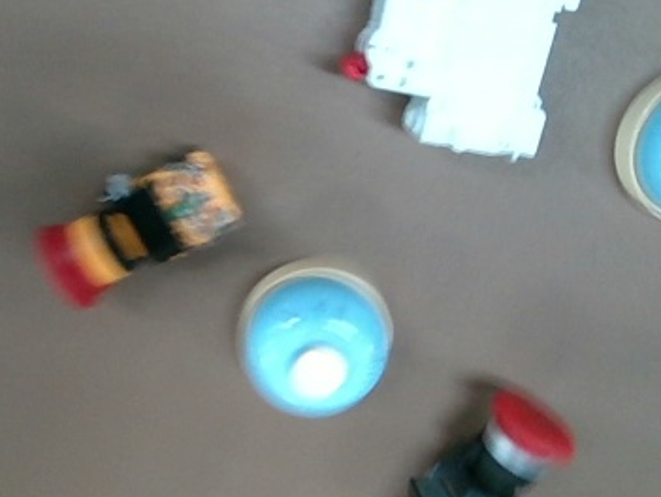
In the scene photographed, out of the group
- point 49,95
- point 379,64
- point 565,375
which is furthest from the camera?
point 565,375

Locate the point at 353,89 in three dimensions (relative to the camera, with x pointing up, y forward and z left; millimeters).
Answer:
(65, 297, -9)

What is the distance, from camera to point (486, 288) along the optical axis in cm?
32.8

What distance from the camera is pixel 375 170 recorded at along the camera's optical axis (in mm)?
308

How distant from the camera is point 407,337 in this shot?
33.3cm

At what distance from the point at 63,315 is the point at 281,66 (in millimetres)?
146

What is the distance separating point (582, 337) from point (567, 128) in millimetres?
94

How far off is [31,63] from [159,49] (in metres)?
0.053

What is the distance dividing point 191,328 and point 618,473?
0.211m

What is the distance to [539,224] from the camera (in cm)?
32.1

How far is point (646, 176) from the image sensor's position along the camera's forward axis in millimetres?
299

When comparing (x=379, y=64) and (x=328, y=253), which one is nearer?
(x=379, y=64)

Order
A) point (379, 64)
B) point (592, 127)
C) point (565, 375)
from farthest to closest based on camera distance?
1. point (565, 375)
2. point (592, 127)
3. point (379, 64)

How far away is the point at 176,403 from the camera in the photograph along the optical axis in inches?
13.13

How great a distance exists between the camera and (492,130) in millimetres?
272

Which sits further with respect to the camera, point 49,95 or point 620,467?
point 620,467

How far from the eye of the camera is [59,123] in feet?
0.952

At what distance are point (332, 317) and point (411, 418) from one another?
84 mm

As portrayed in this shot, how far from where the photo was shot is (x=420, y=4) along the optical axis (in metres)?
0.256

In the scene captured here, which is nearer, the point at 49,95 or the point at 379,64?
the point at 379,64

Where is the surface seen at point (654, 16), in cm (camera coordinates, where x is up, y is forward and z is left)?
(9.1, 29.8, -12.6)

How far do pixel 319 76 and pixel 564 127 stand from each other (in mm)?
102

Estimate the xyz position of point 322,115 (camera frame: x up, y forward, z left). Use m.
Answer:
(0.054, 0.299, 0.003)
